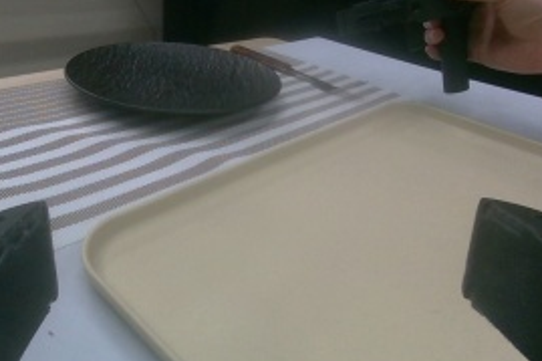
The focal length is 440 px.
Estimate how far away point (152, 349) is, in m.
0.185
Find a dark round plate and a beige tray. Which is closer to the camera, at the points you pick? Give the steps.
Dark round plate: pixel (154, 75), depth ≈ 45.8 cm
Beige tray: pixel (283, 271), depth ≈ 23.1 cm
Compare the depths: 23.1 < 45.8
Answer: beige tray
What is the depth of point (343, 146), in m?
0.365
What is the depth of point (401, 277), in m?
0.234
